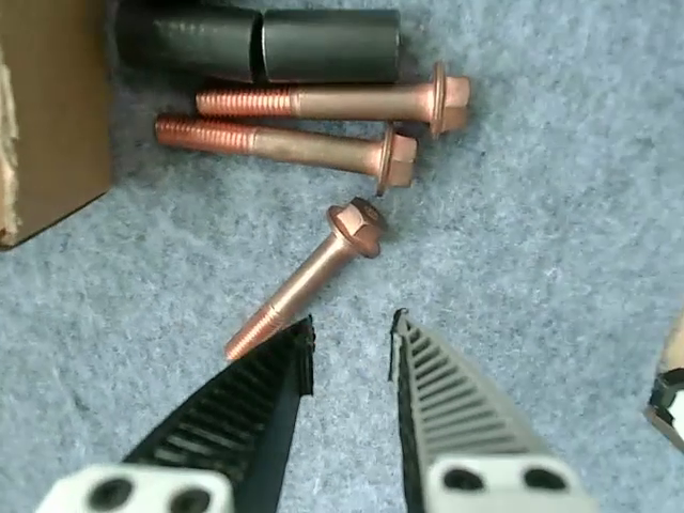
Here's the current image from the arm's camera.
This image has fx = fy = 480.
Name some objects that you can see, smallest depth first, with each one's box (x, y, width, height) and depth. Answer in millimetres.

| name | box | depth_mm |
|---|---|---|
| brown cardboard box | [0, 0, 111, 247] | 112 |
| black metal cylinder | [262, 10, 138, 73] | 121 |
| black metal cylinder | [114, 0, 147, 82] | 123 |
| copper flange bolt | [196, 62, 274, 75] | 124 |
| copper flange bolt | [155, 114, 262, 82] | 131 |
| copper flange bolt | [224, 198, 163, 162] | 140 |

